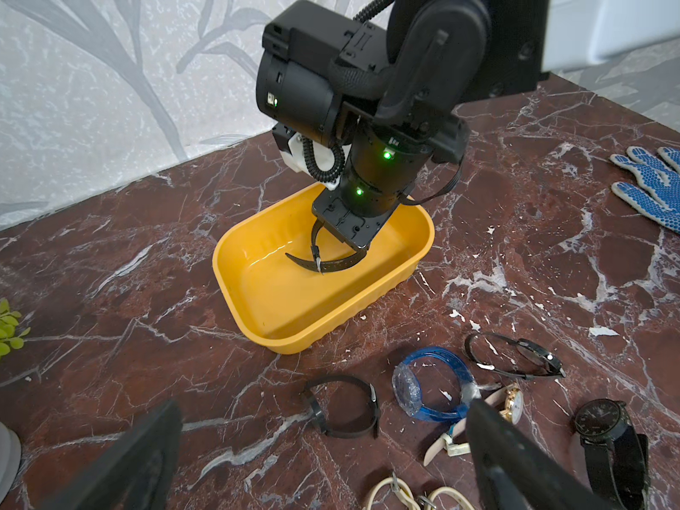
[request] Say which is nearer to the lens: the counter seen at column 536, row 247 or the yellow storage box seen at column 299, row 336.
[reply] The yellow storage box
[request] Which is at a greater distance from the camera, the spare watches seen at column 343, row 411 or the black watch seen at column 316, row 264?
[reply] The black watch
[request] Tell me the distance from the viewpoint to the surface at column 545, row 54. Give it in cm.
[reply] 12.7 cm
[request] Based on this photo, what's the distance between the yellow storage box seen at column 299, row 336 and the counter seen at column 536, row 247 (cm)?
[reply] 33.6 cm
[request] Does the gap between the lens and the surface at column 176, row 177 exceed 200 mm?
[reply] Yes
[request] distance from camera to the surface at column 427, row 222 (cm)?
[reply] 34.1 cm
